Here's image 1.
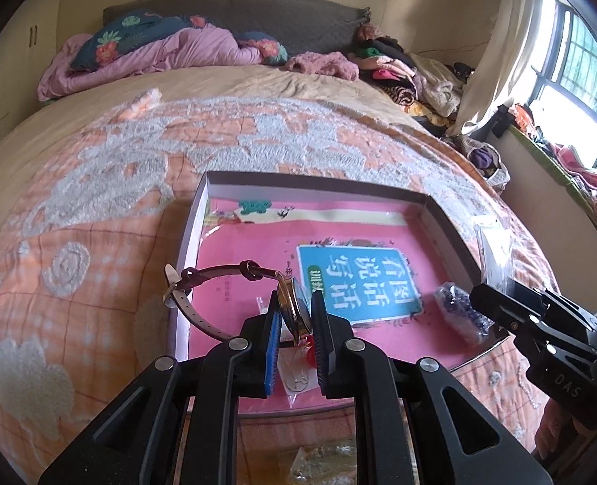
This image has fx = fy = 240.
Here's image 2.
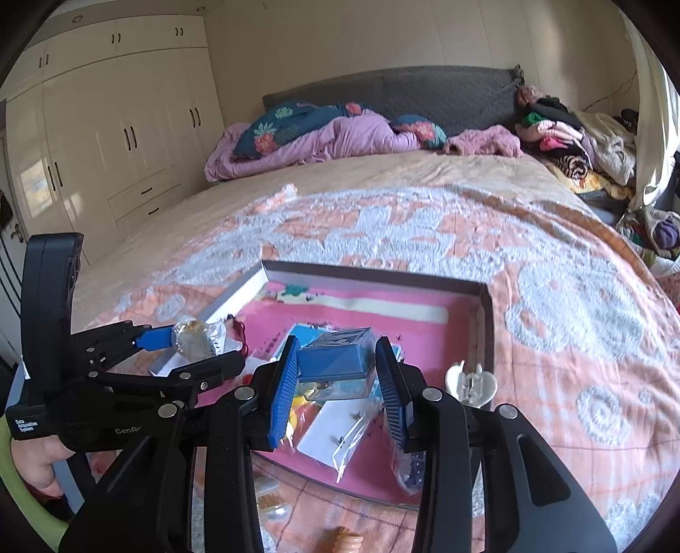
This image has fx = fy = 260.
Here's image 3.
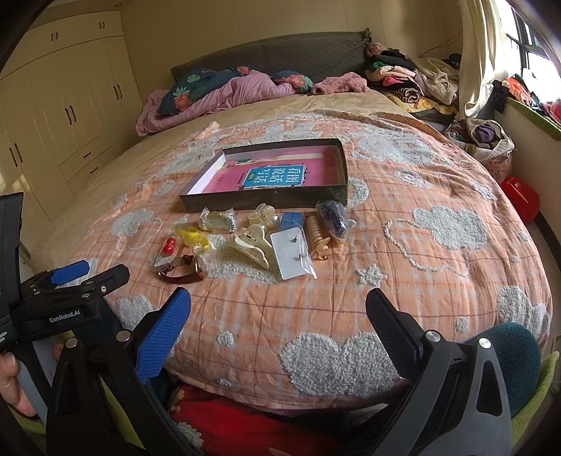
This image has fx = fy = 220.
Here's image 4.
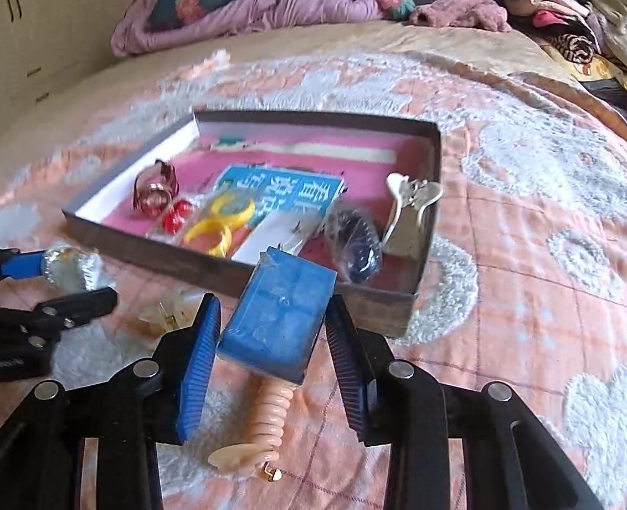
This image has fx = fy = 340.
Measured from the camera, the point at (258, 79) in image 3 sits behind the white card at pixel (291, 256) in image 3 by one hundred eight centimetres.
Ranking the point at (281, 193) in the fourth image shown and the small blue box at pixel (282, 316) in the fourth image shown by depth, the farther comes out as the point at (281, 193) in the fourth image shown.
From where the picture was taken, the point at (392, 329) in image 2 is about twenty-seven centimetres away.
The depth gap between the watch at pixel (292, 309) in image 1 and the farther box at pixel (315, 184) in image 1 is seventeen centimetres.
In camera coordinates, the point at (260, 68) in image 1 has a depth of ninety-seven centimetres.
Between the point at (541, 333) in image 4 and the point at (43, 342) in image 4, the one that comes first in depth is the point at (43, 342) in image 4.
